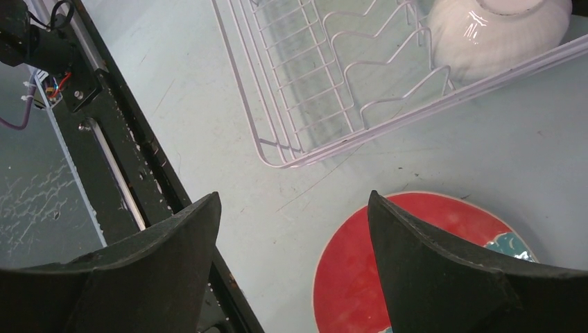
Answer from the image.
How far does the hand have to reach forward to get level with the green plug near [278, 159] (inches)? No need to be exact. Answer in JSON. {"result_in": null}
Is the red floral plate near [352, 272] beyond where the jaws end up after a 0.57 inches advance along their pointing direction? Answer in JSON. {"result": true}
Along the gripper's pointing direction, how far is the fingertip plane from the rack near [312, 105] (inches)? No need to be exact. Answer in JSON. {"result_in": 8}
